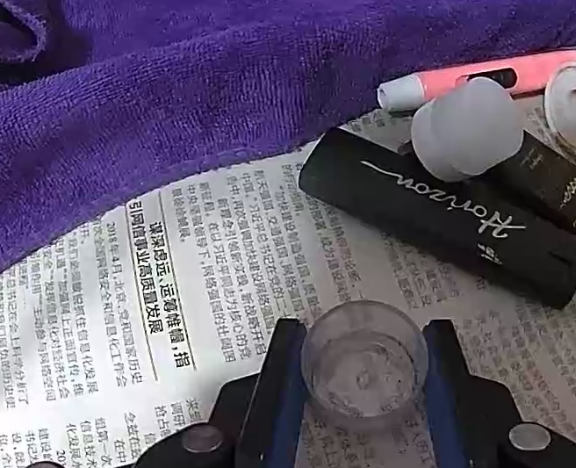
Input: Which sits in front relative to the camera, the spot at x=425, y=430 or the spot at x=52, y=238?
Output: the spot at x=425, y=430
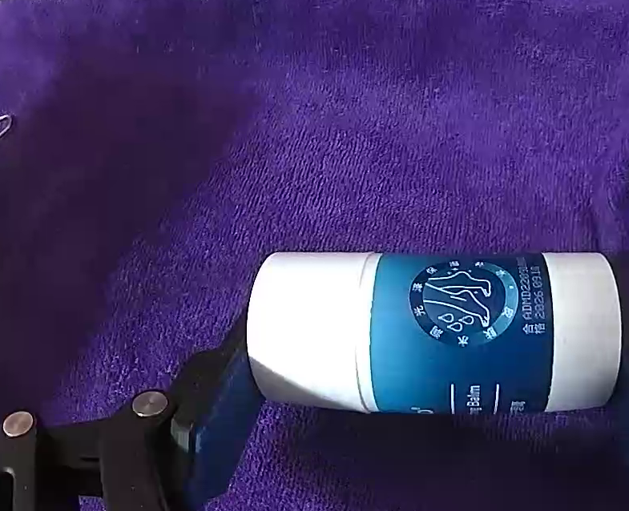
Input: Which sits in front relative to the camera, the spot at x=411, y=237 or the spot at x=299, y=320?
Output: the spot at x=299, y=320
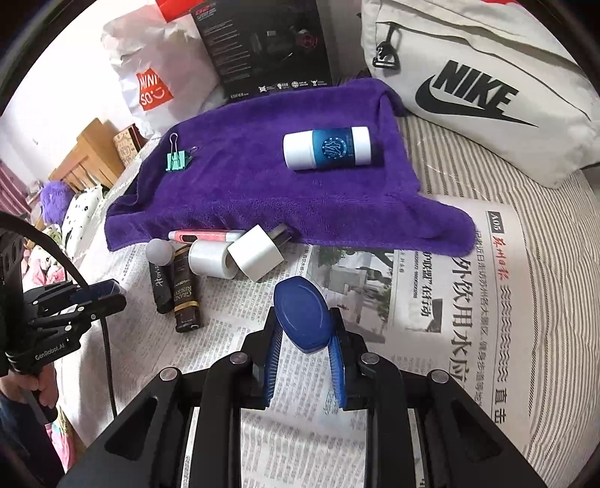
Input: Which sits in front relative to the camera, the spot at x=302, y=157 or the spot at x=455, y=340?
Output: the spot at x=455, y=340
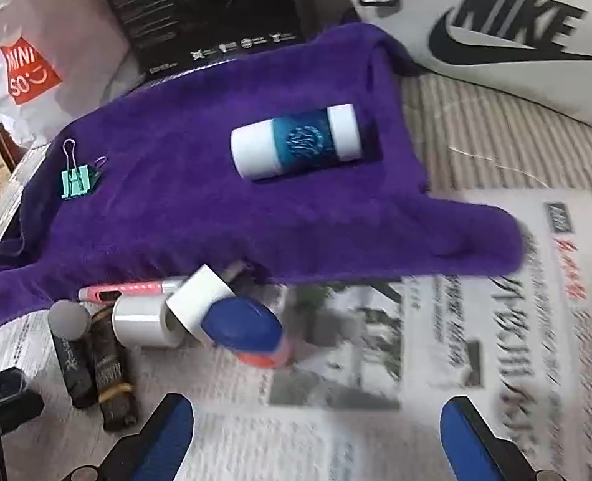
Input: Which sits in front relative to the camera, the spot at x=268, y=323 or the spot at x=551, y=18?
Output: the spot at x=268, y=323
